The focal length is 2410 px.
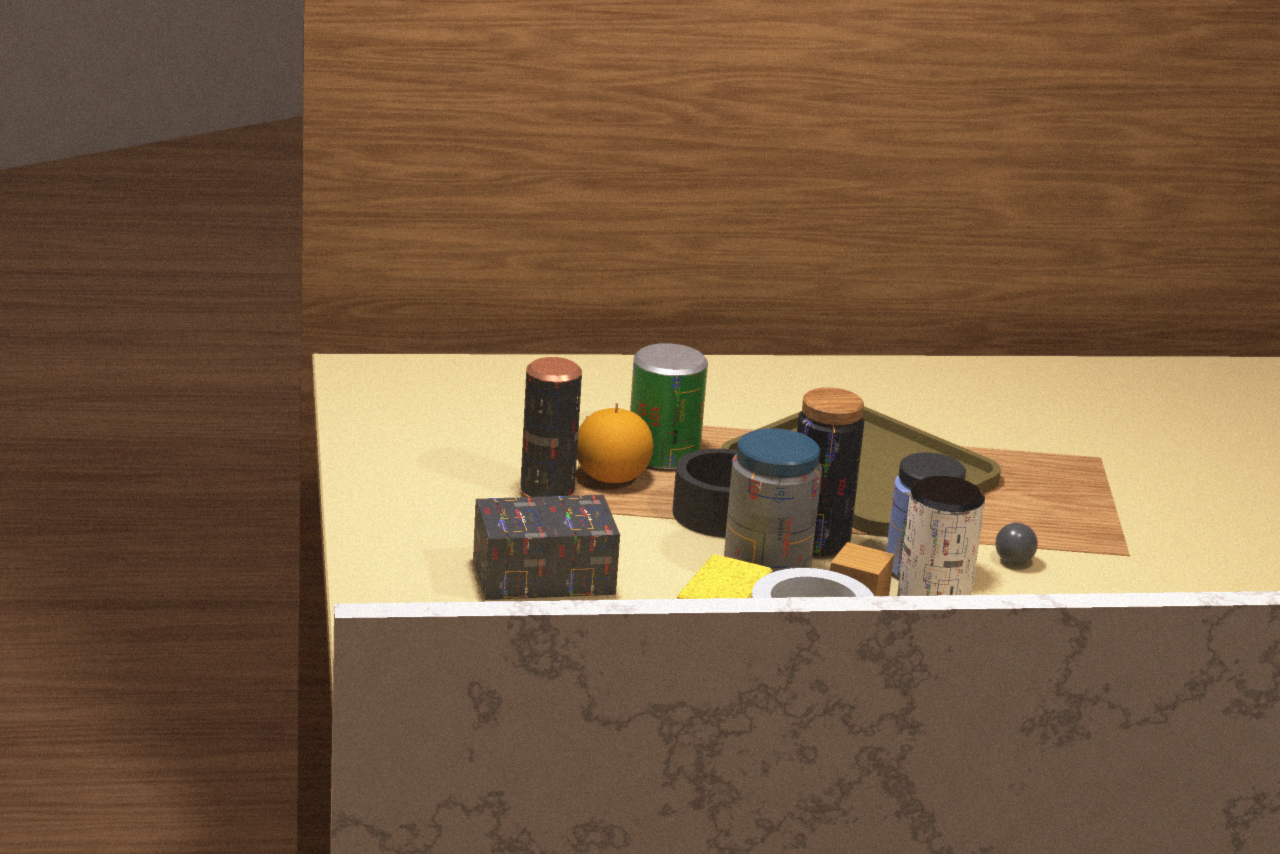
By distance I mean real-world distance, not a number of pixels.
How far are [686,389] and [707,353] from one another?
0.396 m

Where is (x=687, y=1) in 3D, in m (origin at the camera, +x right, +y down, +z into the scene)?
(0.051, -0.455, 2.578)

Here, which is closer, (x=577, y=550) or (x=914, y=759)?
(x=914, y=759)

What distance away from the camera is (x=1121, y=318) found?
281.7 cm

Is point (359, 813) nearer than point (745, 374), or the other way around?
point (359, 813)

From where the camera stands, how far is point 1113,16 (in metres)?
2.656

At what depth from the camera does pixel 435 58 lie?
256.4cm

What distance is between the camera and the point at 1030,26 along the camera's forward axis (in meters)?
2.647

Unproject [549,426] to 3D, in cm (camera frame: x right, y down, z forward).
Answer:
(-8.6, 0.0, 228.3)

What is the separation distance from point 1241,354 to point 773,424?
69.3 centimetres

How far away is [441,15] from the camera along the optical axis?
100.19 inches

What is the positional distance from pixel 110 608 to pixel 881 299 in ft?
4.946

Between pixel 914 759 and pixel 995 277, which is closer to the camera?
pixel 914 759

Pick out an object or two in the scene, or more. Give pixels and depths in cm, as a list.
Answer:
- can (670,400): 236.7 cm
- jar (773,499): 215.5 cm

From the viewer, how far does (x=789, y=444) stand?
218.0 cm

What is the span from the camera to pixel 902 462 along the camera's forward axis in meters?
2.204

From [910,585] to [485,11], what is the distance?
0.816m

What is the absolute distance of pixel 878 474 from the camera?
7.945 feet
